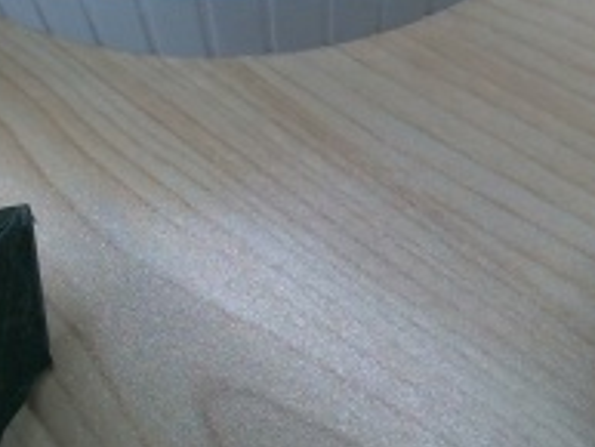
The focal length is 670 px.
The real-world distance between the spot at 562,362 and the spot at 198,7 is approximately 3.1 inches.
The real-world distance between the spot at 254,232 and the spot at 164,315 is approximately 0.7 inches.
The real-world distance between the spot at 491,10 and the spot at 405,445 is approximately 3.1 inches.
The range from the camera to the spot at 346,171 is 4.3 inches.
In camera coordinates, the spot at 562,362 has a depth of 3.8 inches.
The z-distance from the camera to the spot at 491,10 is 4.8 inches.
